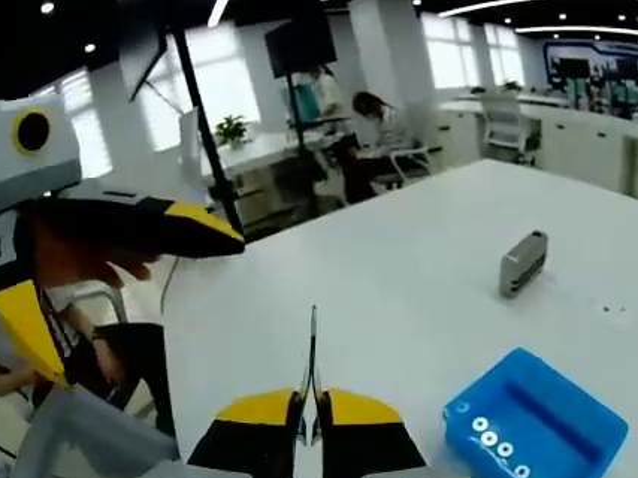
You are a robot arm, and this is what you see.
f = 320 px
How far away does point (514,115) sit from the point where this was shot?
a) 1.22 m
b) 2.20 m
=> b)
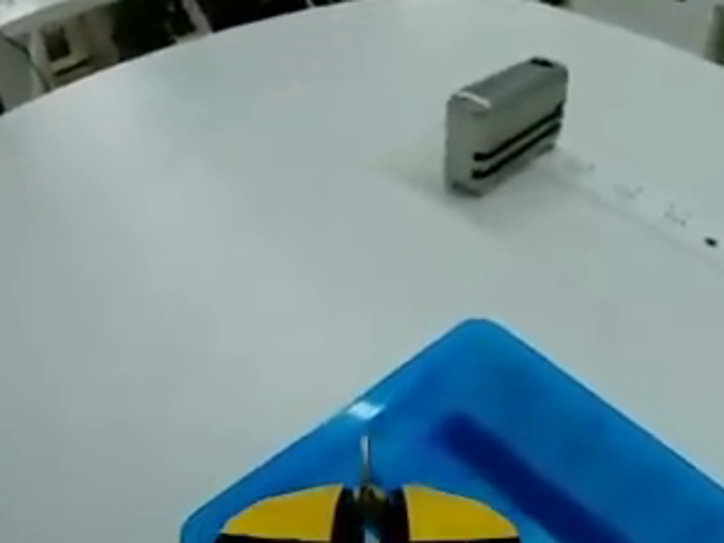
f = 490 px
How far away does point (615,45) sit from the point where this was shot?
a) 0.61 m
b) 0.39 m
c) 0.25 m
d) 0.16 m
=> a)
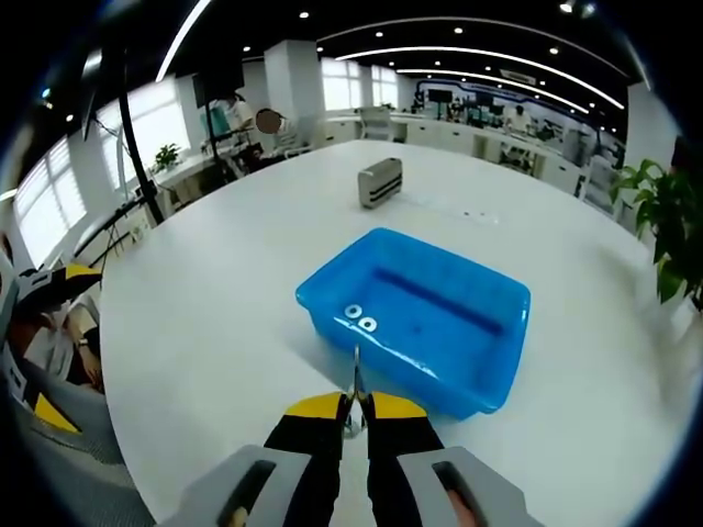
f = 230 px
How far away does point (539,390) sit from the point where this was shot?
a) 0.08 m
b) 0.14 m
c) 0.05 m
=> b)
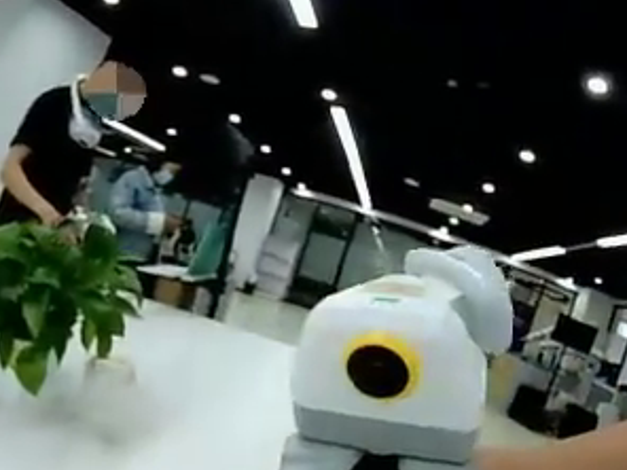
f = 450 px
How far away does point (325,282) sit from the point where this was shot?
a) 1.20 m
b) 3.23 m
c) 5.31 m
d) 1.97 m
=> c)
